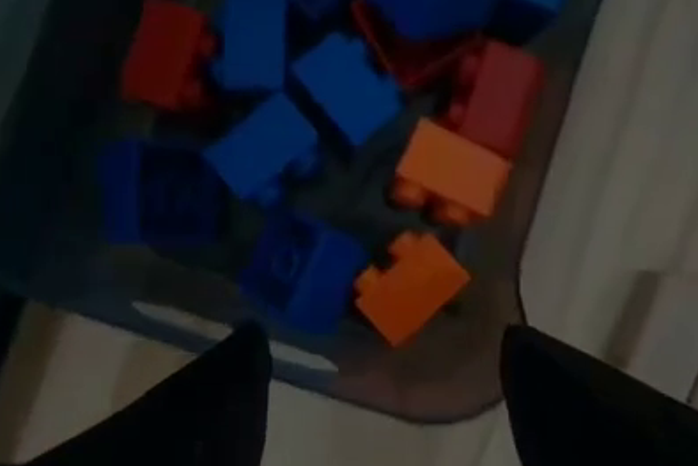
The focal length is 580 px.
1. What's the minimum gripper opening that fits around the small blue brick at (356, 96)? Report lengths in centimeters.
Maybe 1.9 centimeters.
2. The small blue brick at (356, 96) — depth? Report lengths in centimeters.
About 17.2 centimeters from the camera.
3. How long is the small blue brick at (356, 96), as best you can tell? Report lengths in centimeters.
Roughly 3.1 centimeters.
